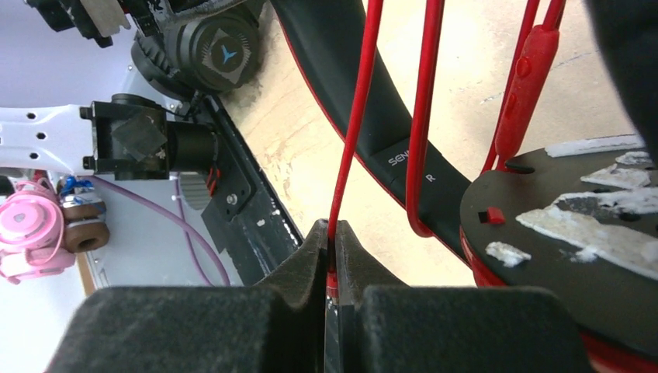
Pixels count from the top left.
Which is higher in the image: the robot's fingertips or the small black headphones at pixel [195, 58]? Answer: The small black headphones at pixel [195, 58]
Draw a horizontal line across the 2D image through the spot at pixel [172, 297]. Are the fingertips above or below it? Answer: Above
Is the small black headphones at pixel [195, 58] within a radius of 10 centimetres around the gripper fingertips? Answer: No
